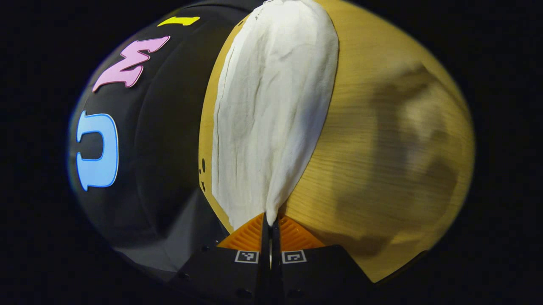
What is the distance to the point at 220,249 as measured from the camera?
0.063 metres

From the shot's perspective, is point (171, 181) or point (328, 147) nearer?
point (328, 147)

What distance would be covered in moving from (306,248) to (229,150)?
19.4cm

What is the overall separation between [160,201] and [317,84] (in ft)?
2.183

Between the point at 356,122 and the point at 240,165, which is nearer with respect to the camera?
the point at 356,122

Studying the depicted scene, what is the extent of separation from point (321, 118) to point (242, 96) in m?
0.134

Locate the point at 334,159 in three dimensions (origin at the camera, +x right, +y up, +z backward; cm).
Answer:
(4.5, -0.4, -9.0)

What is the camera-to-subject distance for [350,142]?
0.259 feet

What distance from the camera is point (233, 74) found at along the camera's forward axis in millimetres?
212

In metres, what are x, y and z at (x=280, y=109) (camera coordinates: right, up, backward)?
(0.009, 0.050, -0.125)

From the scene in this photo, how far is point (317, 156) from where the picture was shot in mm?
101

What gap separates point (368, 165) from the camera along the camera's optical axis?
0.069 metres

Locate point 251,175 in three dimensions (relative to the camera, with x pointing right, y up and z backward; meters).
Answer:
(-0.024, -0.030, -0.168)

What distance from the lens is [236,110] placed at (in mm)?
195

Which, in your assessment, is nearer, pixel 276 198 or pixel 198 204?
pixel 276 198

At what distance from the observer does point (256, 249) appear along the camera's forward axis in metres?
0.070

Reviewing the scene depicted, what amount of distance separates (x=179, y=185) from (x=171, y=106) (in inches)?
15.19

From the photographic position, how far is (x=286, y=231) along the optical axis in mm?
98

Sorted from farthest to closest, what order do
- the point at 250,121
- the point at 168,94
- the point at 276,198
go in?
1. the point at 168,94
2. the point at 250,121
3. the point at 276,198

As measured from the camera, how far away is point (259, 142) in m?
0.152

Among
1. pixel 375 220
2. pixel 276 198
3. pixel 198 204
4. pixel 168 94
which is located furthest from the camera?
pixel 198 204

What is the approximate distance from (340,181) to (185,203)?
0.670 metres

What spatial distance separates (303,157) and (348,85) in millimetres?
73
